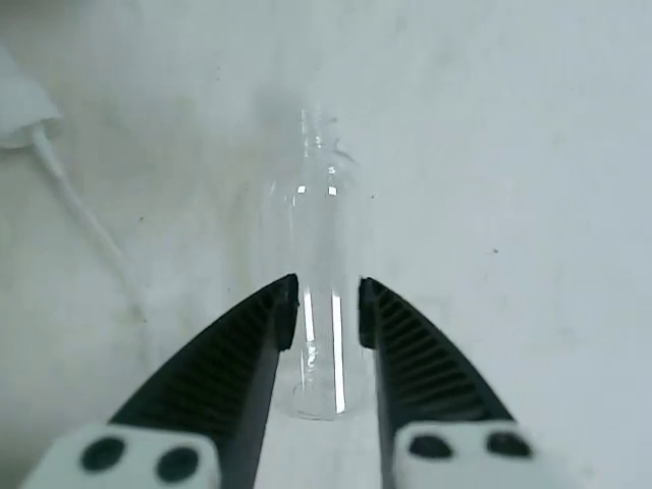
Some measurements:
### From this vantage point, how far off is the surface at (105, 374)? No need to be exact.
Maybe 196 mm.

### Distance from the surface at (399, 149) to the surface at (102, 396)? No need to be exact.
Best guess: 166 mm.

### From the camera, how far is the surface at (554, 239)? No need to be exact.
Depth: 215 mm.

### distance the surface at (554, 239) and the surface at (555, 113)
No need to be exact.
I'd say 58 mm.

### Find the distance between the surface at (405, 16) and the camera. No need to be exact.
The surface at (405, 16) sits about 198 mm away.

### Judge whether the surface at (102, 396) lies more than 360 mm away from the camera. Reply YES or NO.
NO

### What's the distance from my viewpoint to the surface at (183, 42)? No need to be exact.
187 mm or so.

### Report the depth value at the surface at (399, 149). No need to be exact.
Somewhere near 202 mm.

